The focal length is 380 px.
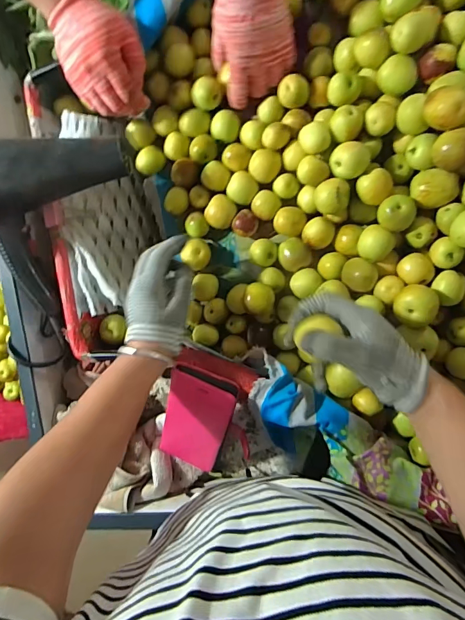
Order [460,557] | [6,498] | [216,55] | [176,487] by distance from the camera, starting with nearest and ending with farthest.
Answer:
[6,498], [460,557], [216,55], [176,487]

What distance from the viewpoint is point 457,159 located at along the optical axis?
366 millimetres

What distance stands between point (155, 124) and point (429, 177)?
1.108ft

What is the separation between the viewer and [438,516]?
382mm

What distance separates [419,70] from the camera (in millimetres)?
397

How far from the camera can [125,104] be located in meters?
0.457

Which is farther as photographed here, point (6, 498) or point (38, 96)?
point (38, 96)

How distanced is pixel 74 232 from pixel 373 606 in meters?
0.491

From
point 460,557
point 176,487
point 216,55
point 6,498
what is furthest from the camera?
point 176,487

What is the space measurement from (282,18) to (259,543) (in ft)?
1.629

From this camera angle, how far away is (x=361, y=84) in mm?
426

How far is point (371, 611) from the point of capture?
20.0 centimetres

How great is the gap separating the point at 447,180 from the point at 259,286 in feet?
0.734

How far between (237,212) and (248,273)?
0.267 ft

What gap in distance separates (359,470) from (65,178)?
452mm

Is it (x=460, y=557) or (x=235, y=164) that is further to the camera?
(x=235, y=164)

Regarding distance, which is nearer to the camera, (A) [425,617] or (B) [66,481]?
(A) [425,617]

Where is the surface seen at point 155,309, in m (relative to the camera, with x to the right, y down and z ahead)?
(-0.080, -0.001, 0.394)

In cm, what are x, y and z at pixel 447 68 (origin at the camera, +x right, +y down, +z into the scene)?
(21.5, -24.2, 37.9)

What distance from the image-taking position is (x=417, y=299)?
0.383m

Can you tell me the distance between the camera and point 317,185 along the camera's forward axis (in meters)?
0.436

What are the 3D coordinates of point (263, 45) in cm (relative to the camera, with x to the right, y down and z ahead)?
(3.4, -28.8, 41.4)

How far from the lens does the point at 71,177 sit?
0.420m
